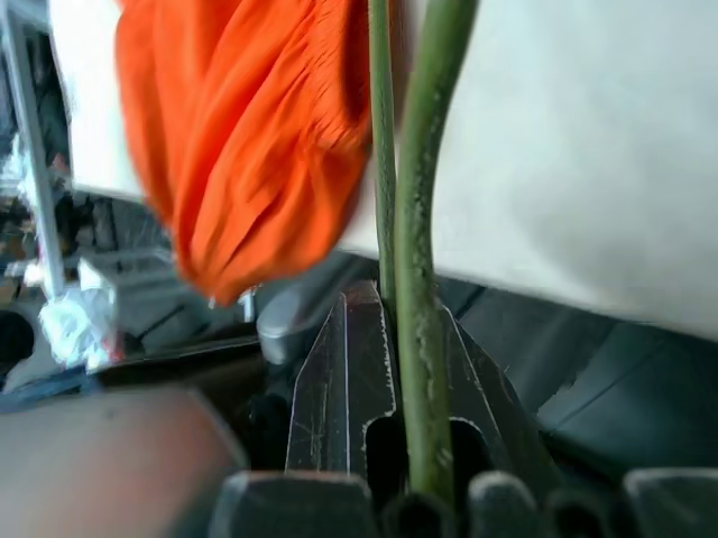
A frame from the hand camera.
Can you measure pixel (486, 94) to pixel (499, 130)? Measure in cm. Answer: It's about 1.4cm.
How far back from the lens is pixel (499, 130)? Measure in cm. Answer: Looks like 14.9cm.
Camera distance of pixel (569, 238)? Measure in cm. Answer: Depth: 13.8cm.
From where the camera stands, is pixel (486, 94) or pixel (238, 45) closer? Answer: Pixel (486, 94) is closer.
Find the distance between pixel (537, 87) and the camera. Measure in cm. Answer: Roughly 13.8cm from the viewpoint.
